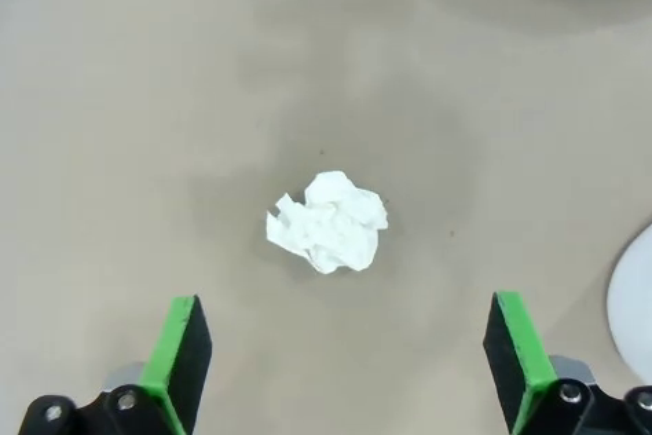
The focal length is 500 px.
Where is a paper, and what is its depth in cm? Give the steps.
Pixel: (330, 230)
Endpoints: (306, 259), (353, 184)
Size in pixels = sqrt((353 - 306)^2 + (259 - 184)^2) = 89 px
Physical size: about 4.7 cm
Distance = focal length * physical size / size in pixels = 500 * 4.7 / 89 = 26.4 cm
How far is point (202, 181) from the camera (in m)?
0.26
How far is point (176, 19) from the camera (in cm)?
23.9
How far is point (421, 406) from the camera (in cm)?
30.6
